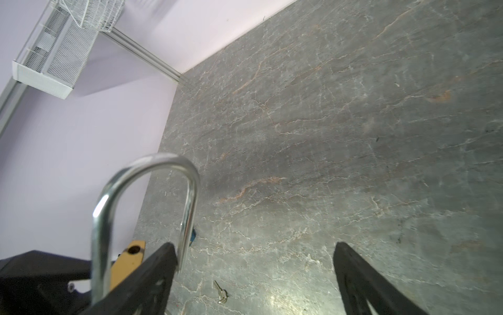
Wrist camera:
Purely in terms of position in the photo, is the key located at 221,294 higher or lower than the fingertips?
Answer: Lower
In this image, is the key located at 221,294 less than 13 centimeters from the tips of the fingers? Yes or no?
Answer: No
